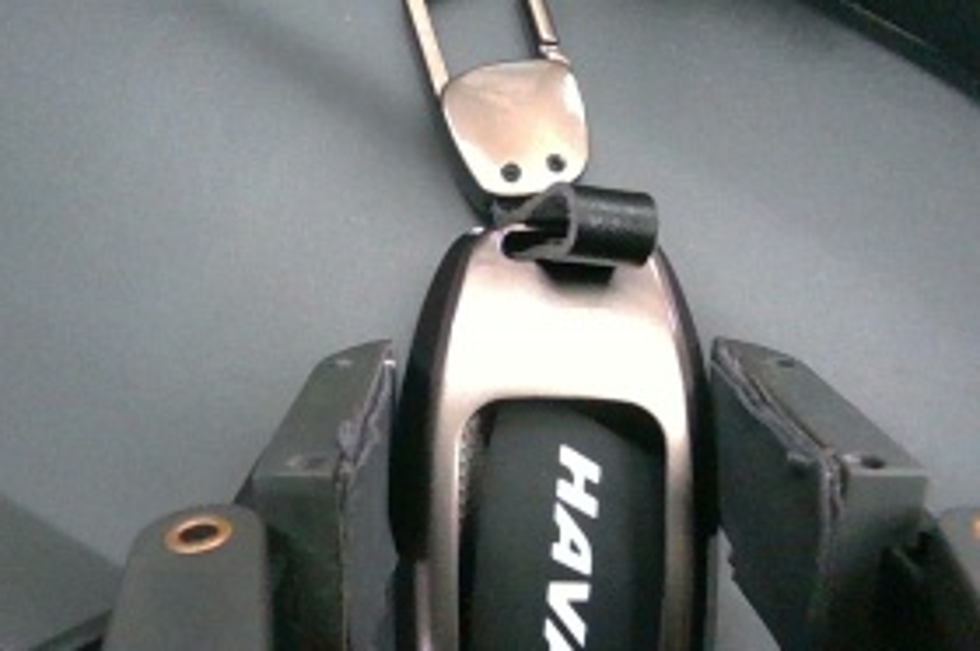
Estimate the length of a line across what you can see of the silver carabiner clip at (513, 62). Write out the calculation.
True size ≈ 2.1 cm
Opposite edges: (434, 91), (559, 46)
Size in pixels = √((559 - 434)² + (91 - 46)²) = 133 px
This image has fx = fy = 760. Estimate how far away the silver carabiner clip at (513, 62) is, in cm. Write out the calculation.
Distance = focal length · true size / size in pixels = 760 · 2.1 / 133 = 12.0 cm
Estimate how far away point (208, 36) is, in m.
0.120
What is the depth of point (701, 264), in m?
0.118
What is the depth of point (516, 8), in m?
0.123
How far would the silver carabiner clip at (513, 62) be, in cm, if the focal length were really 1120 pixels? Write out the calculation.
Distance = focal length · true size / size in pixels = 1120 · 2.1 / 133 = 17.7 cm
